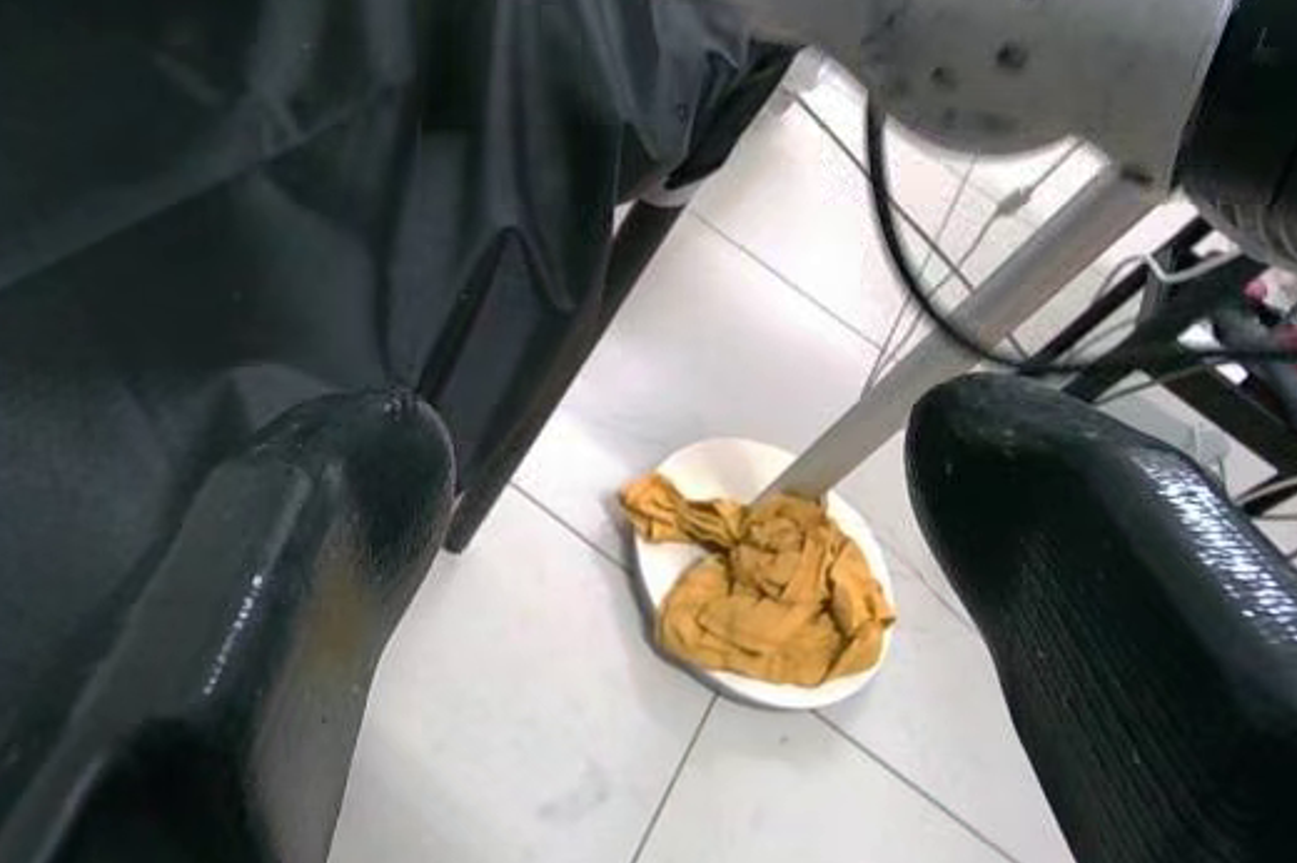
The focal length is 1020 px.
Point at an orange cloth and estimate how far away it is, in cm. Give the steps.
Position in the image: (784, 604)
Endpoints: (739, 671), (767, 499)
Size in the image = √((767 − 739)² + (671 − 499)²) = 174 px
Physical size ≈ 15.2 cm
Distance = focal length × physical size ÷ size in the image = 1020 × 15.2 ÷ 174 = 89.1 cm
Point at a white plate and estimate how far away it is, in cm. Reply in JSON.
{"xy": [722, 467], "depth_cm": 96.2}
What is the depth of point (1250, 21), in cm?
14.1
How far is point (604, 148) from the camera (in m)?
0.279
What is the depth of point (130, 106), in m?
0.212
